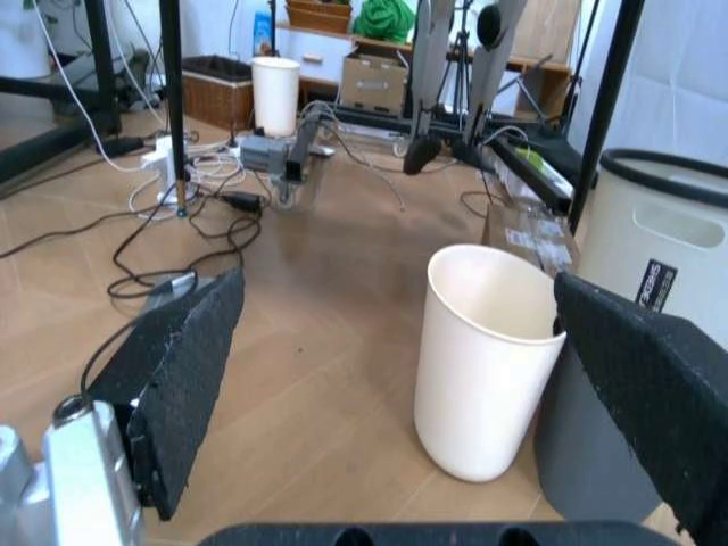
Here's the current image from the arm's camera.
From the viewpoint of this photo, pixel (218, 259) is 103.7 cm away.
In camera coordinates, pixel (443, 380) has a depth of 56.7 cm.
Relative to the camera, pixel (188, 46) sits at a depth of 249.4 cm.
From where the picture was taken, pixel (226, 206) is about 129.3 cm away.
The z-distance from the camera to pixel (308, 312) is 92.4 cm.
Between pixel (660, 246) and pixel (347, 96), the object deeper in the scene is pixel (347, 96).
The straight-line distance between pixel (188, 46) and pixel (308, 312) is 226.3 cm.
